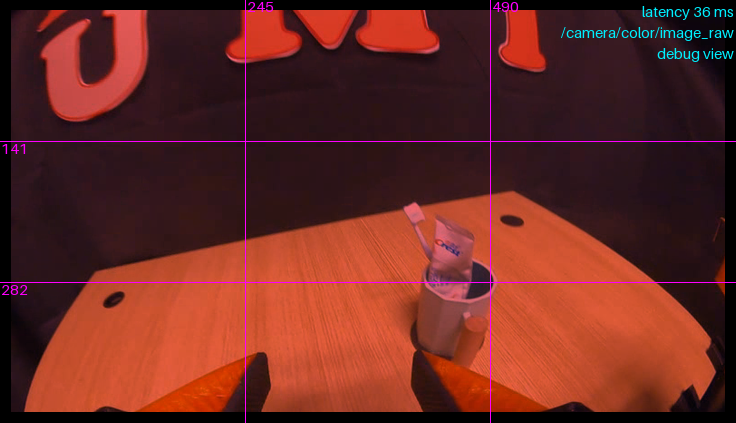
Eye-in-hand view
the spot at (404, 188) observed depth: 59 cm
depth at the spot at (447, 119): 54 cm
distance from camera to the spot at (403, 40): 43 cm
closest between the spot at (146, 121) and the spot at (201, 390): the spot at (201, 390)
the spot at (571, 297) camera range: 34 cm
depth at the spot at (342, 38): 41 cm
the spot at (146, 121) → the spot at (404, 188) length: 52 cm
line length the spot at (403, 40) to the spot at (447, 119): 20 cm
